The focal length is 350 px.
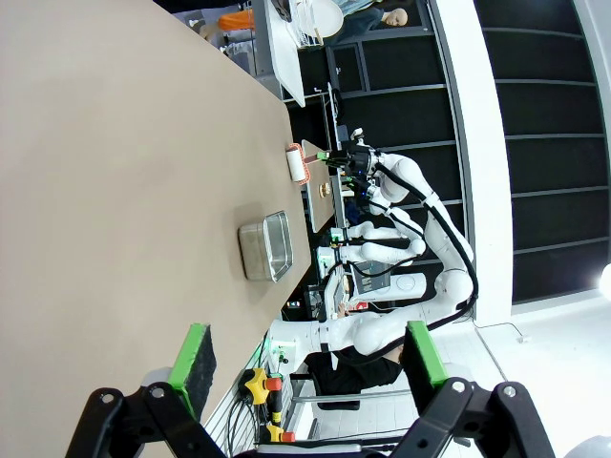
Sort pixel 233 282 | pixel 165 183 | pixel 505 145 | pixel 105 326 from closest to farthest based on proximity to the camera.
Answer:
pixel 105 326
pixel 165 183
pixel 233 282
pixel 505 145

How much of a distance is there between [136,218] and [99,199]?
0.195 feet

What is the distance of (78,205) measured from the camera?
26.0 centimetres

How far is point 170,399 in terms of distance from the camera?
91mm

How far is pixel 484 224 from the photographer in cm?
361.2

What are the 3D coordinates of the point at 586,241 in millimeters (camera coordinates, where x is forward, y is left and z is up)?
(3387, -3610, -91)

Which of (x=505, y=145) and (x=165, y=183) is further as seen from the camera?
(x=505, y=145)

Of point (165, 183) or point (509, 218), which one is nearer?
point (165, 183)

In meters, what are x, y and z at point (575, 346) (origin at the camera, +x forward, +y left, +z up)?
(2.752, -2.891, -1.197)

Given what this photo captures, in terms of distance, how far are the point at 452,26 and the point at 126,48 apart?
166.28 inches

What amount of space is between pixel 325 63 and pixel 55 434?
421.5 cm

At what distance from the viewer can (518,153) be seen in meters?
3.42

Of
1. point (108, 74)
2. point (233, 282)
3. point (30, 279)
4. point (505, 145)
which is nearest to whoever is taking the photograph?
point (30, 279)

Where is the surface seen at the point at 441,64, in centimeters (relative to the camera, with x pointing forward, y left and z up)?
(351.2, -160.8, 200.0)

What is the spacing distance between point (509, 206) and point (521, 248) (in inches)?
21.50

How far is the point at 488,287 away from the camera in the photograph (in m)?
3.70

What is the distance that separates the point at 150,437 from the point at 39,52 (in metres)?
0.30

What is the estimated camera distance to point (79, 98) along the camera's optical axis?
26.1cm

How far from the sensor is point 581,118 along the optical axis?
3145 millimetres

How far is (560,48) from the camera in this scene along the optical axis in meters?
3.05

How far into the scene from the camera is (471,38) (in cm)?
329.8

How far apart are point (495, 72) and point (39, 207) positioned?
4373 mm

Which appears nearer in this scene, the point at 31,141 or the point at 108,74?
the point at 31,141
